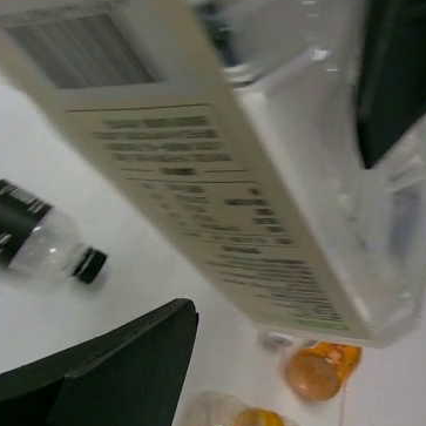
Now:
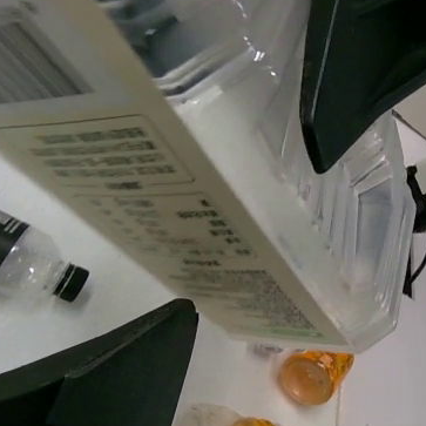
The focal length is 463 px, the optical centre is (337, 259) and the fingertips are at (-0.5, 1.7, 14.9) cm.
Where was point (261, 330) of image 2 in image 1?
[287, 320]
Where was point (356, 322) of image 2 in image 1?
[381, 317]
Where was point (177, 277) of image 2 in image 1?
[214, 263]
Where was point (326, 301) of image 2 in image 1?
[357, 294]
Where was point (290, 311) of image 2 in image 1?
[320, 302]
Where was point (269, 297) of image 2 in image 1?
[301, 287]
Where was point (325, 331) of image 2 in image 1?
[351, 324]
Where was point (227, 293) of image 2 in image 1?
[259, 282]
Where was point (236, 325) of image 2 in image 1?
[262, 314]
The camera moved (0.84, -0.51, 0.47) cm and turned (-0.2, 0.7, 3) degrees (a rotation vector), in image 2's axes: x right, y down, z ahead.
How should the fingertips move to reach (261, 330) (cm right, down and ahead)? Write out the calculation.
In image 1: (287, 320)
Lens distortion: small
Corrected for the turn = (287, 320) rotated by (0.2, -0.7, -3) degrees = (285, 321)
Disparity in x = 285 - 261 = 24 px
Pixels from centre = 285 - 337 = -52 px
Depth = (focal length * move right - pixels from centre * move ahead) / disparity = (463 * 0.84 - (-52) * 0.47) / 24 = (388.92 - (-24.44)) / 24 = 413.36 / 24 = 17.2 cm
Right of the camera = (x - centre x) * depth / focal length = (261 - 337) * 17.2 / 463 = -2.8 cm
Down from the camera = (y - centre y) * depth / focal length = (330 - 259) * 17.2 / 463 = 2.6 cm
From the fingertips = (right, down, depth) - fingertips = (-2.8, 2.6, 17.2) - (-0.5, 1.7, 14.9) = (-2.3, 0.9, 2.3) cm
Would closing now pinch that exact spot? no
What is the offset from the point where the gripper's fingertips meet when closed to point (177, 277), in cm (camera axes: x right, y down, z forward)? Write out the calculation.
In image 1: (214, 263)
Lens distortion: small
Corrected for the turn = (214, 263) rotated by (0.2, -0.7, -3) degrees = (208, 268)
Disparity in x = 208 - 177 = 31 px
Pixels from centre = 208 - 337 = -129 px
Depth = (focal length * move right - pixels from centre * move ahead) / disparity = (463 * 0.84 - (-129) * 0.47) / 31 = (388.92 - (-60.63)) / 31 = 449.55 / 31 = 14.5 cm
Right of the camera = (x - centre x) * depth / focal length = (177 - 337) * 14.5 / 463 = -5.0 cm
Down from the camera = (y - centre y) * depth / focal length = (277 - 259) * 14.5 / 463 = 0.6 cm
From the fingertips = (right, down, depth) - fingertips = (-5.0, 0.6, 14.5) - (-0.5, 1.7, 14.9) = (-4.5, -1.1, -0.4) cm
Would closing now pinch that exact spot? maybe
